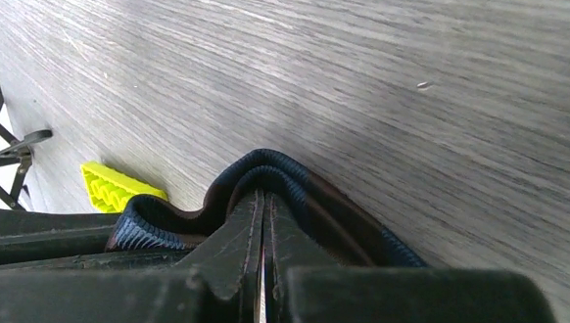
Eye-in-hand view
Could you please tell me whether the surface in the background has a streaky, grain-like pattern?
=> Yes, the surface has a streaky, grain-like pattern.
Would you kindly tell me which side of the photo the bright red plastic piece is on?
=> It's yellow, not red, and on the left.
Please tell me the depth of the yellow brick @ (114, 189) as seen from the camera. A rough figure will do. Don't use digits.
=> Two hundred fifty-nine millimetres.
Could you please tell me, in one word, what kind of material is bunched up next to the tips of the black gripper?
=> Fabric
